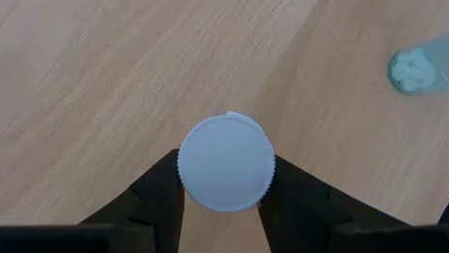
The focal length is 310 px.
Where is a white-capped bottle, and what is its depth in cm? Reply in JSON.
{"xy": [225, 163], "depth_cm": 8.8}
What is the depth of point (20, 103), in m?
0.184
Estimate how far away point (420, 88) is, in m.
0.148
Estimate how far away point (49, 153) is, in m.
0.142
